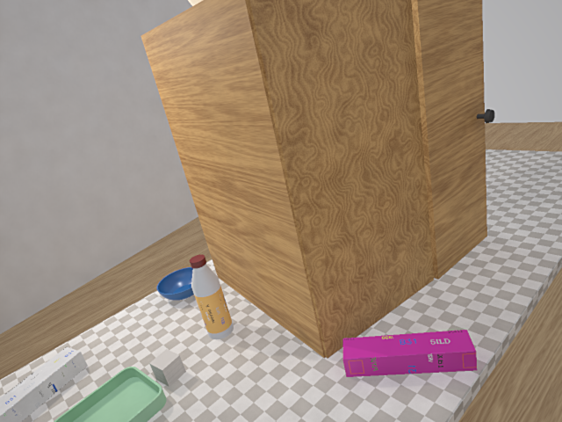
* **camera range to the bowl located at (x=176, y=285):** 100.5cm
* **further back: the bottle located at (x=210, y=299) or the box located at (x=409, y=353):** the bottle
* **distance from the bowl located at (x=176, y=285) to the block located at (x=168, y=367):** 33.4cm
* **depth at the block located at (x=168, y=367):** 69.0cm
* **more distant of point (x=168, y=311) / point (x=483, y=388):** point (x=483, y=388)
